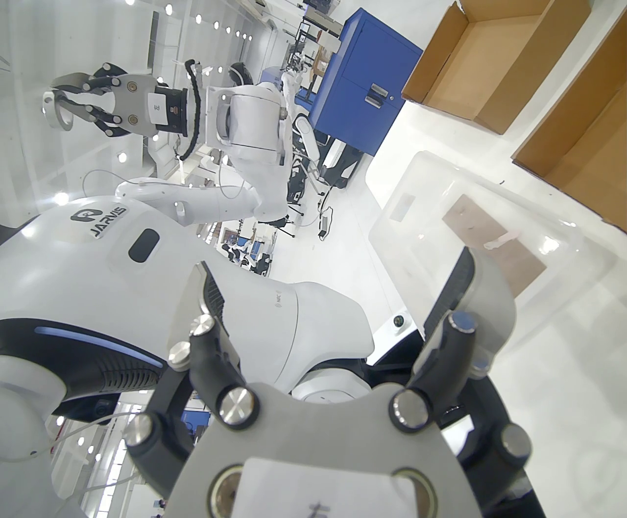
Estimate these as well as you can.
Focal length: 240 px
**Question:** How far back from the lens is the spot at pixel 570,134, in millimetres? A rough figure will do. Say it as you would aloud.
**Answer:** Two hundred sixty-five millimetres

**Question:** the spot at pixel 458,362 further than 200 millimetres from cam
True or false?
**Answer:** False

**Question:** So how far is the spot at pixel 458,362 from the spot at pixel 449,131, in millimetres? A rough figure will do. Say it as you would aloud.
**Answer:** Five hundred sixty millimetres

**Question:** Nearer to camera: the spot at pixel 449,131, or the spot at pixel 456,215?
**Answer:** The spot at pixel 456,215

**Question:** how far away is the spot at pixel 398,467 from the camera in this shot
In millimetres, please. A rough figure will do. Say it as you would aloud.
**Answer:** Forty-seven millimetres

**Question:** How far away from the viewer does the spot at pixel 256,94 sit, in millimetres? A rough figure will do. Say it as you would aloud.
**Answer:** Three hundred twenty millimetres

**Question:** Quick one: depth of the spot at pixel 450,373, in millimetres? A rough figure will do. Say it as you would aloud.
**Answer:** Sixty-two millimetres

